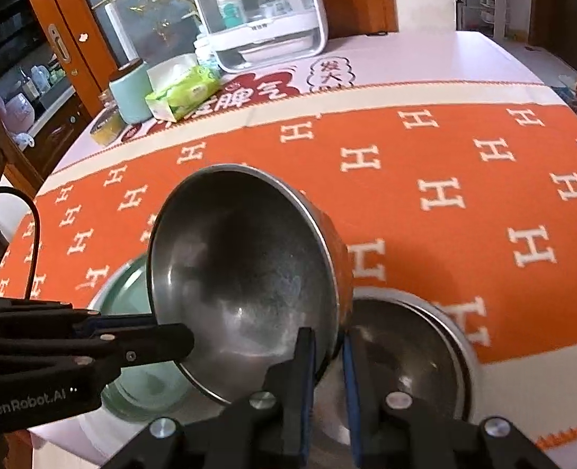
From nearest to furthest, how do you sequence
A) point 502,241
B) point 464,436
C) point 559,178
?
point 464,436
point 502,241
point 559,178

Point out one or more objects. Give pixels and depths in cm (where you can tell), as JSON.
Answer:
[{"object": "clear white storage case", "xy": [263, 5]}, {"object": "green tissue pack", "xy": [183, 92], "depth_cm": 57.2}, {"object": "mint canister", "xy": [131, 92], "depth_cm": 59.8}, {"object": "orange cloth", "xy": [485, 205], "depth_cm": 29.1}]

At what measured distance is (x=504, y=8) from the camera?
77.98 inches

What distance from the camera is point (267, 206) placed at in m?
0.151

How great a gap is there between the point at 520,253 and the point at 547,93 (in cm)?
38.3

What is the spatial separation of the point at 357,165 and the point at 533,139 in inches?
9.98

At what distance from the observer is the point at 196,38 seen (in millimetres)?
754

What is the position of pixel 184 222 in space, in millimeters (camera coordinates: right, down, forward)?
(-54, -6, 163)

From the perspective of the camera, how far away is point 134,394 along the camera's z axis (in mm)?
243

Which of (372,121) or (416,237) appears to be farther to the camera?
(372,121)

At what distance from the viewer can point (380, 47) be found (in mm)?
606

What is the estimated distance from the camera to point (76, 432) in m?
0.250

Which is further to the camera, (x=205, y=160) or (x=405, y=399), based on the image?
(x=205, y=160)

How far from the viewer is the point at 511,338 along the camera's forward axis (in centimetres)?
20.6

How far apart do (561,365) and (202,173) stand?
0.952 ft

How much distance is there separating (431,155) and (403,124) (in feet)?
0.251

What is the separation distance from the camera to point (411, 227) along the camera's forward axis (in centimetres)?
30.1

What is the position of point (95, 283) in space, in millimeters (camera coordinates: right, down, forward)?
(-263, 61, 378)
